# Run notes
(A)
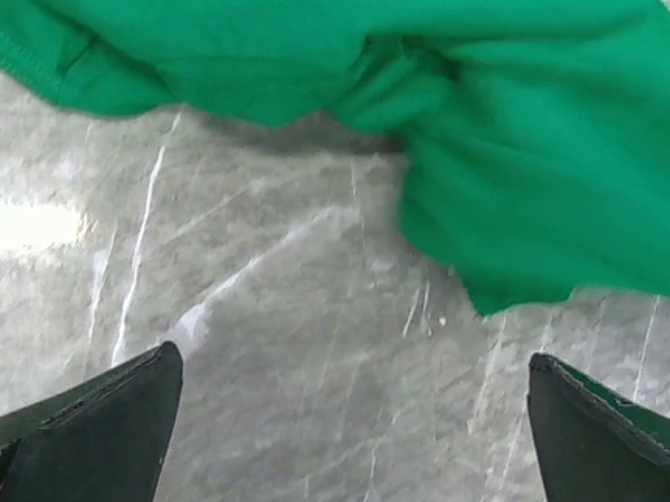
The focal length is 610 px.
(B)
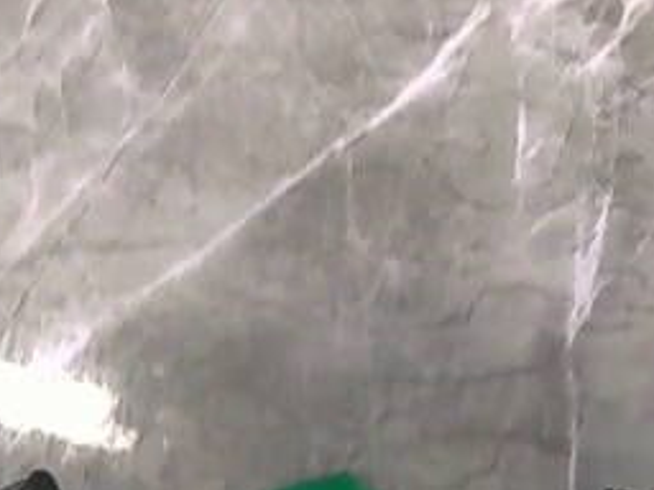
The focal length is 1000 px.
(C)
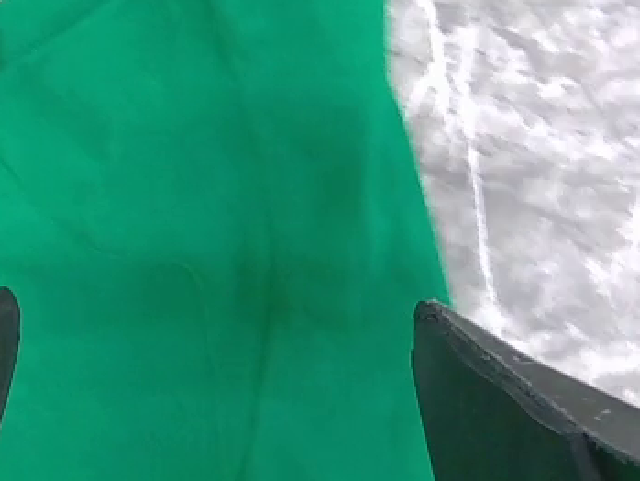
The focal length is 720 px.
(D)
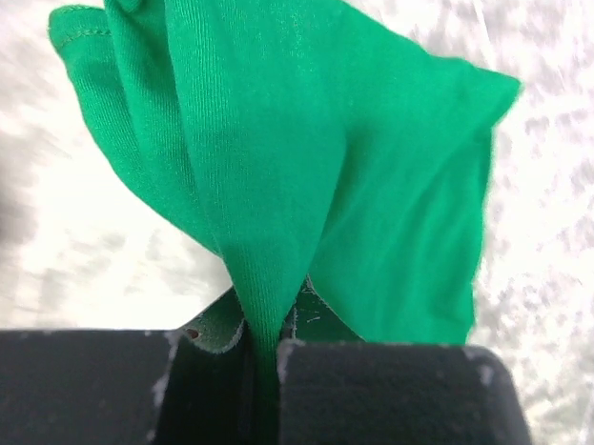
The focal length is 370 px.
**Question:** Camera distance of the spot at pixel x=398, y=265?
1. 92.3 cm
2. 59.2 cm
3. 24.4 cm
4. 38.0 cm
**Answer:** 3. 24.4 cm

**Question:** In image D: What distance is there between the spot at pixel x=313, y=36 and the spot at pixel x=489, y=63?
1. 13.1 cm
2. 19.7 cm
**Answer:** 1. 13.1 cm

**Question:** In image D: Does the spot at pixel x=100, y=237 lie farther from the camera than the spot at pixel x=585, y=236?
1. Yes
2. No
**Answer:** 2. No

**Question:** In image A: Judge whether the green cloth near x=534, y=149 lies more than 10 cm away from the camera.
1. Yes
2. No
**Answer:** 1. Yes

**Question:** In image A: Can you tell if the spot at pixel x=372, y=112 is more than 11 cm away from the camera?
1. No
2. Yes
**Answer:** 2. Yes

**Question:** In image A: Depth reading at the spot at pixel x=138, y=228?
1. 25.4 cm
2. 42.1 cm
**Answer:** 1. 25.4 cm

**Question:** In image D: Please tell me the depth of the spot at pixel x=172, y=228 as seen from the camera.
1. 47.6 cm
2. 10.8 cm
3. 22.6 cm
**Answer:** 3. 22.6 cm

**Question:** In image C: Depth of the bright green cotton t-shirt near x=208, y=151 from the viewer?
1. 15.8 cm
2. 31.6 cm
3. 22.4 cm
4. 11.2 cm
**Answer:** 3. 22.4 cm

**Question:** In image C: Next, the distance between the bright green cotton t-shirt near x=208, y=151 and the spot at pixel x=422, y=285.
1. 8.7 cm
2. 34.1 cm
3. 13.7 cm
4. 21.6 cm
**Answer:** 1. 8.7 cm

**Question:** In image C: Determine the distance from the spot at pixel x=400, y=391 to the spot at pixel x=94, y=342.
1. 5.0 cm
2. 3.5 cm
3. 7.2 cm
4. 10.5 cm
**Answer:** 4. 10.5 cm

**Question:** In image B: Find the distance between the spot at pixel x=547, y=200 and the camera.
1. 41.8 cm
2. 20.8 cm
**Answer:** 2. 20.8 cm

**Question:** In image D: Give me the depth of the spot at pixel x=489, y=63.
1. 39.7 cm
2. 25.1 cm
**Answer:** 2. 25.1 cm

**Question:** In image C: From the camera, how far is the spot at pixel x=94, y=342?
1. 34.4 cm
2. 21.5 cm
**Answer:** 2. 21.5 cm

